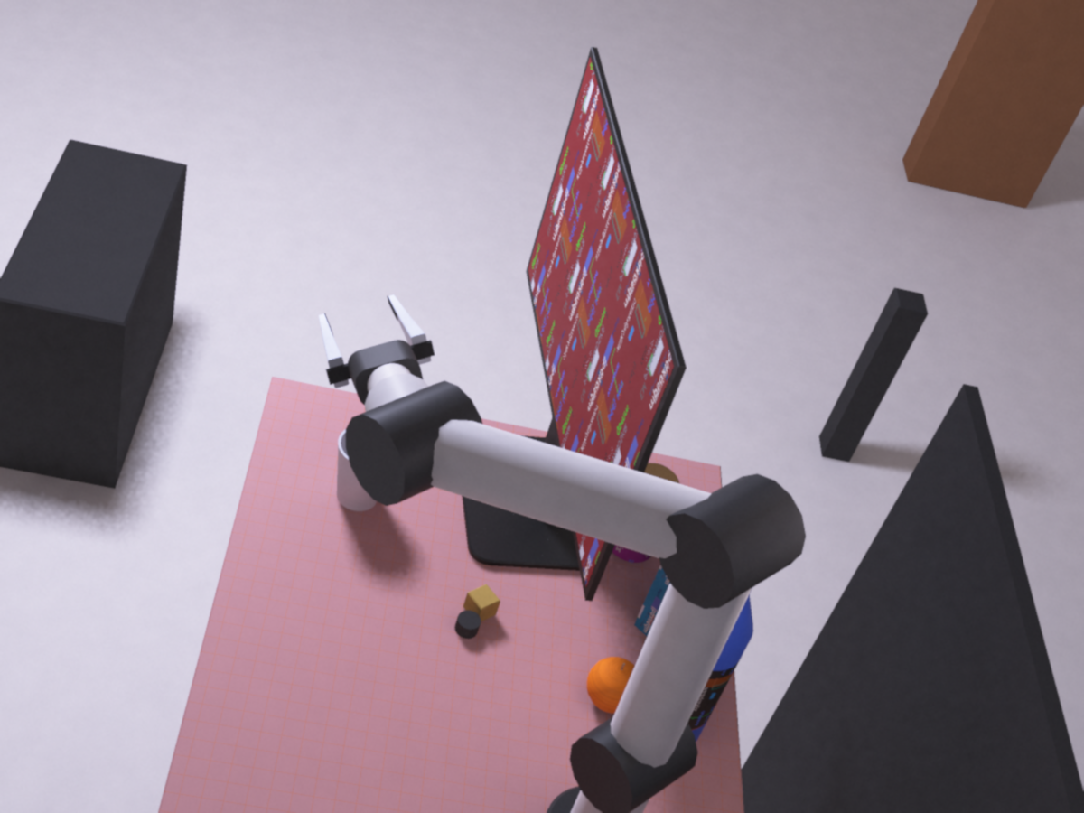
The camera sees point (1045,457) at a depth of 3.7 m.
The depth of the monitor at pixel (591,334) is 1.7 m.
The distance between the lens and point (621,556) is 1.9 m.
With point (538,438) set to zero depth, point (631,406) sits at -0.5 m.
